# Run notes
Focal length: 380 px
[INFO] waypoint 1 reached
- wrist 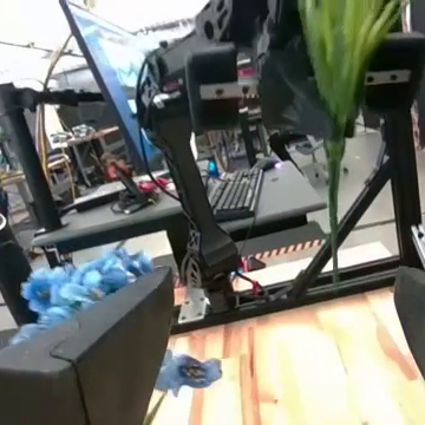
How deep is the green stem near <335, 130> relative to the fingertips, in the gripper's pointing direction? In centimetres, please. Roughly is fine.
14 centimeters.
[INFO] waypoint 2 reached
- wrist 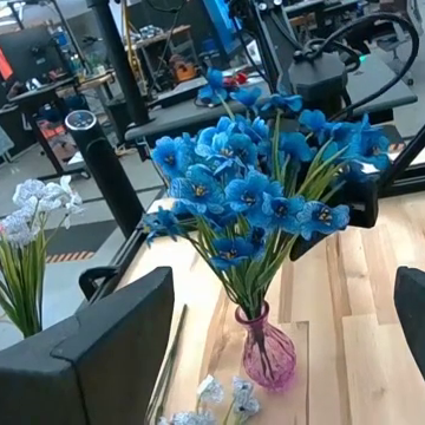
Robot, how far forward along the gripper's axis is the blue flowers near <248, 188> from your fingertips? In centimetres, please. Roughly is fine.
14 centimeters.
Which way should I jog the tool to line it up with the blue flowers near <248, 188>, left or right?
Left.
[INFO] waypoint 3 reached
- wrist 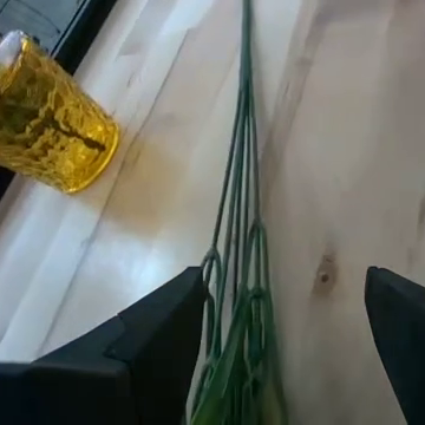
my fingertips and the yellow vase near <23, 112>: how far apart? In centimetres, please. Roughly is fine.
18 centimeters.
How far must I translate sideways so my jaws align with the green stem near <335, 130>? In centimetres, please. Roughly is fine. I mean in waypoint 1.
Right by 4 centimeters.
